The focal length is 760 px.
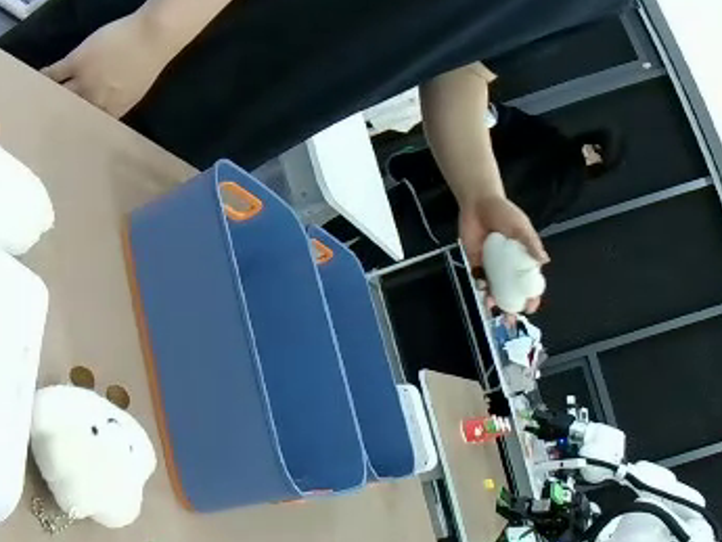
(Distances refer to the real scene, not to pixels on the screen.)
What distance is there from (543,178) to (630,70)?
7.039 feet

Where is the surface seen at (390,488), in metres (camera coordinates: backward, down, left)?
(-1.044, 0.307, -0.042)

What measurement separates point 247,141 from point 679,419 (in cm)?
463.4

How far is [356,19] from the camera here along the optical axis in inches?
29.88

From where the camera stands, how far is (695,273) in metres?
4.70

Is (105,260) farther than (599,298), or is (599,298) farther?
(599,298)

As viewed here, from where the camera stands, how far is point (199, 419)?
1.768 ft

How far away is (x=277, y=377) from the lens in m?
0.74

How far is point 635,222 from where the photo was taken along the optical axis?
191.66 inches

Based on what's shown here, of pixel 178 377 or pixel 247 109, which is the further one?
pixel 247 109

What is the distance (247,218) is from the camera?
0.72 meters

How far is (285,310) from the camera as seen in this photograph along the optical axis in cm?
74.7

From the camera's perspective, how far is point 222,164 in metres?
0.64

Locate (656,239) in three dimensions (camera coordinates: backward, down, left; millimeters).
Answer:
(-4812, -239, -1958)

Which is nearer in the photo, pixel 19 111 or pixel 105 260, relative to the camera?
pixel 19 111

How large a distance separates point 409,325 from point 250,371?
16.420 ft

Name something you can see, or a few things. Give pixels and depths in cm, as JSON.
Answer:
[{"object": "baskets", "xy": [245, 346], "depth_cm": 53.5}]

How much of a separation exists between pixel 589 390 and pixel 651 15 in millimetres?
2631
